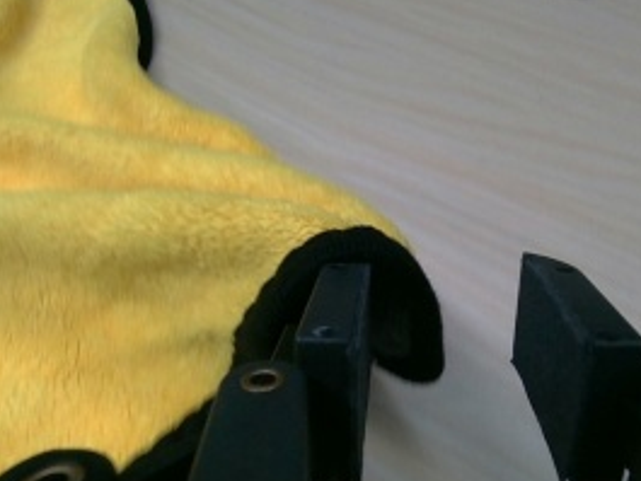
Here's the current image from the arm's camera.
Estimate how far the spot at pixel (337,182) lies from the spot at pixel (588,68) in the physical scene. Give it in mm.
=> About 147 millimetres.
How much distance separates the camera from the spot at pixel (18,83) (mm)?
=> About 293 millimetres.
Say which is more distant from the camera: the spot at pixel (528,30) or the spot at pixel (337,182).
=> The spot at pixel (528,30).
